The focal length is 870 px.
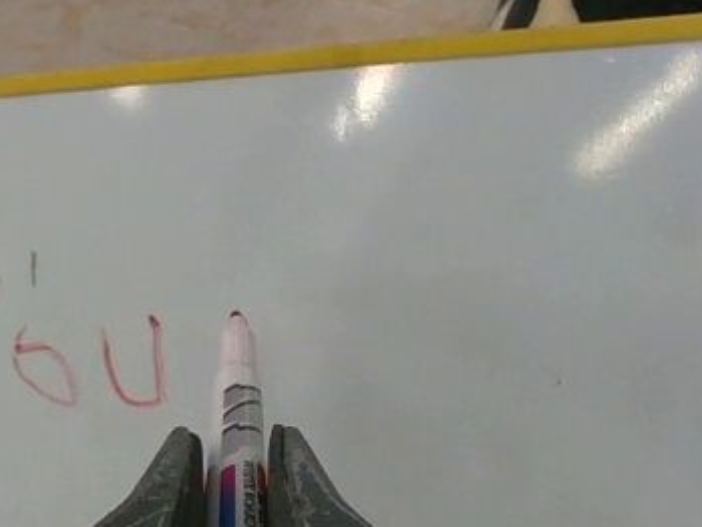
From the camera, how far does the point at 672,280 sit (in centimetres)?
23.3

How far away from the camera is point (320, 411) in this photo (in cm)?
25.5

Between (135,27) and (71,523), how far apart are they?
1.715 ft

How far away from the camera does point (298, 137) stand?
23.9 cm

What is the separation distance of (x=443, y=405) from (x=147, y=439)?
0.092m

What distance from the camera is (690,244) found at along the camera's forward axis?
0.230m

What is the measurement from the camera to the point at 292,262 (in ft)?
0.809

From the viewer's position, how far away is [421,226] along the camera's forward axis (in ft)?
0.784

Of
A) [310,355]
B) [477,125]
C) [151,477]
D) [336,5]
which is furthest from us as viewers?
[336,5]

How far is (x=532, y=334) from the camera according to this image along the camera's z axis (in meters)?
0.241

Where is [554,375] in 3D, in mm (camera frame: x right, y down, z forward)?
(55, 31, 243)

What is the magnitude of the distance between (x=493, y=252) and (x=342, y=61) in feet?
0.211

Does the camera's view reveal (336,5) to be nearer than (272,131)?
No

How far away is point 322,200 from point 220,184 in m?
0.029

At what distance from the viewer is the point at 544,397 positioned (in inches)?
9.61

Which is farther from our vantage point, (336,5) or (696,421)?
(336,5)

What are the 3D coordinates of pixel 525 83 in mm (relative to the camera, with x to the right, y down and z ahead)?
(43, -45, 227)

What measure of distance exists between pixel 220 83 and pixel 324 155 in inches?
1.36

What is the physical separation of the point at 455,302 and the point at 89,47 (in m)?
0.552

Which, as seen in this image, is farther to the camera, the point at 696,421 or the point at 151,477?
the point at 696,421

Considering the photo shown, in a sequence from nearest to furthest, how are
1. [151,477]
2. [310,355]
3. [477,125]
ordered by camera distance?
[151,477]
[477,125]
[310,355]

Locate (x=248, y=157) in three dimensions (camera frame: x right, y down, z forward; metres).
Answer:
(-0.029, -0.029, 0.242)

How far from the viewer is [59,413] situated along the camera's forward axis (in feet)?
0.879
